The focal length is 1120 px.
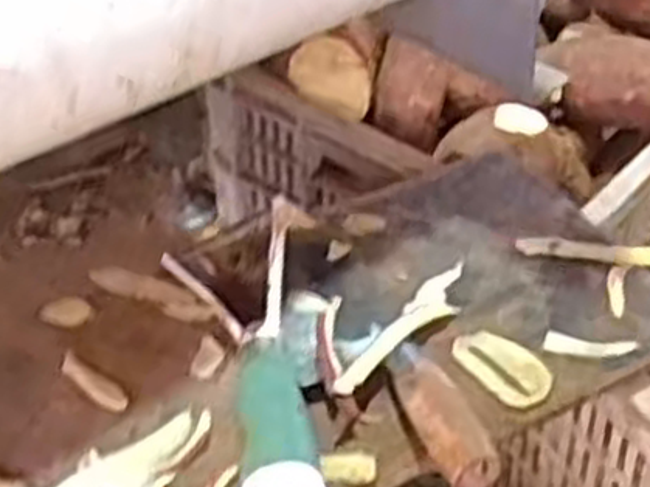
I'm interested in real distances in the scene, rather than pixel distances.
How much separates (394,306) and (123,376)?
0.494 ft

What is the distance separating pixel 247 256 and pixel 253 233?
0.014m

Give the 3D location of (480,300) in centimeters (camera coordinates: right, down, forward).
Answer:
(9.0, 3.3, 64.1)

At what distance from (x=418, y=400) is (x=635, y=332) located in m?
0.144

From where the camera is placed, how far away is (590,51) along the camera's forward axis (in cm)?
85.5

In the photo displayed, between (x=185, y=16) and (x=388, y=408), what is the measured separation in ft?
0.718

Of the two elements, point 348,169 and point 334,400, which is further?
point 348,169

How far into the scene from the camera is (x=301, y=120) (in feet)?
2.728

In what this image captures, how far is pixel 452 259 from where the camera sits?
66.8cm

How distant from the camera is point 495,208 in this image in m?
0.707

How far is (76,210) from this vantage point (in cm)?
115.8

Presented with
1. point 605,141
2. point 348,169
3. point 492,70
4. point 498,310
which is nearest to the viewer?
point 498,310

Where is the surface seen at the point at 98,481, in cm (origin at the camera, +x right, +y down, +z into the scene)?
(-10.5, 11.3, 55.0)

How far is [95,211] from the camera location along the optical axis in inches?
45.78

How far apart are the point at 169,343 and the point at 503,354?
183 millimetres

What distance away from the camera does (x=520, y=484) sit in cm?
75.9

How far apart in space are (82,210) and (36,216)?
0.143 feet

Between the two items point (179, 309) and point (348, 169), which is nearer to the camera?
point (179, 309)

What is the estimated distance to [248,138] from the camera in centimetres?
89.2

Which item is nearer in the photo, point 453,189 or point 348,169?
point 453,189

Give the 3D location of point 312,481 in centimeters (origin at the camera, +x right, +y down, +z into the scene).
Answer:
(-0.5, 10.9, 51.7)

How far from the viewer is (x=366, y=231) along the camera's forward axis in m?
0.693

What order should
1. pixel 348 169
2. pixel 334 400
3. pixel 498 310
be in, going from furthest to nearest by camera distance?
pixel 348 169 > pixel 498 310 > pixel 334 400
